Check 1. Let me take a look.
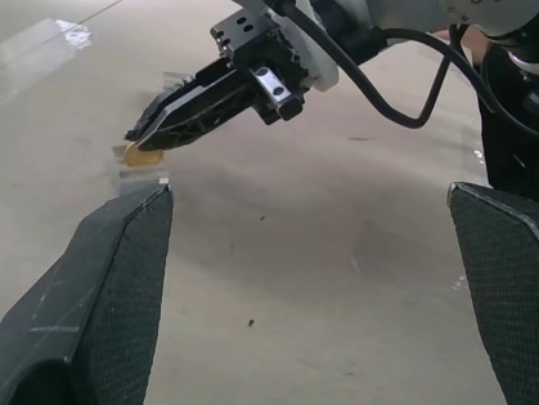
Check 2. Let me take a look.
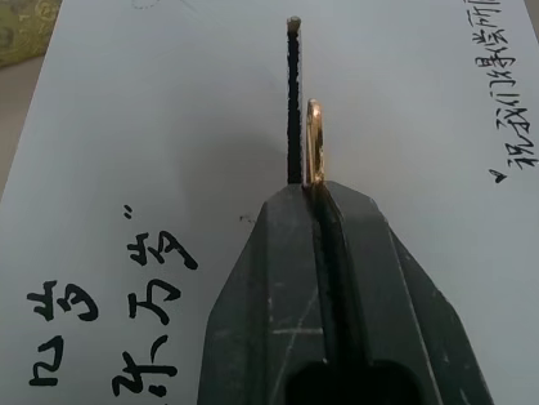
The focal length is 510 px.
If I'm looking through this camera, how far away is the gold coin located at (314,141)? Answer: 11.0 centimetres
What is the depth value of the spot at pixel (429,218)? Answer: 12.0 centimetres
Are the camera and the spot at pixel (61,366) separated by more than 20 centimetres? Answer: No
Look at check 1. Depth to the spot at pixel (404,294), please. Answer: 29.0 centimetres
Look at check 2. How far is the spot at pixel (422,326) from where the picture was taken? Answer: 6.3 centimetres
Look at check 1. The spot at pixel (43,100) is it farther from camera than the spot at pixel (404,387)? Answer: Yes
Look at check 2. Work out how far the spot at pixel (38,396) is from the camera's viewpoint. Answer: 9.6 centimetres
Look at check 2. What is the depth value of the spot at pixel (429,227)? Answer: 11.9 centimetres
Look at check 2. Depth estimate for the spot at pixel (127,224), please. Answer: 11.2 centimetres
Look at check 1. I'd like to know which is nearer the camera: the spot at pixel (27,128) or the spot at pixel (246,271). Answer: The spot at pixel (246,271)
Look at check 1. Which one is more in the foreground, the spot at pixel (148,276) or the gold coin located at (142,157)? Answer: The spot at pixel (148,276)
